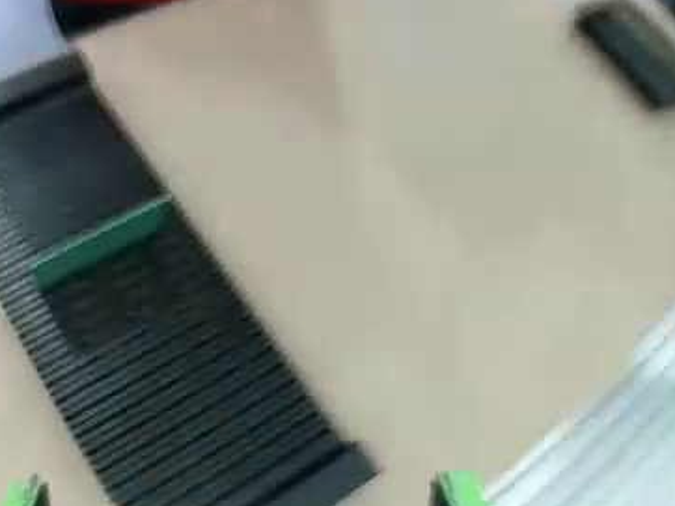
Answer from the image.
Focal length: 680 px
The PCB located at (105,239) closer than 10 inches to the lens? Reply YES or NO.
NO.

Along the viewing direction, how far away is the rack located at (191,422) in inches? Roughly is fine.
Around 19 inches.

Nearer to camera: the surface at (312,503), or the surface at (217,193)?
The surface at (312,503).

camera to the surface at (131,357) distance pls
Report lengths in inches. Roughly is fine.
Around 20 inches.

What's the camera's distance to the surface at (454,232) in inches? Roughly is fine.
Around 26 inches.

What's the camera depth reading for the surface at (122,262) in inches? Roughly is fine.
Around 21 inches.

How far from the rack located at (191,422) is the surface at (217,193) in inches? Roughly is fine.
Around 9 inches.

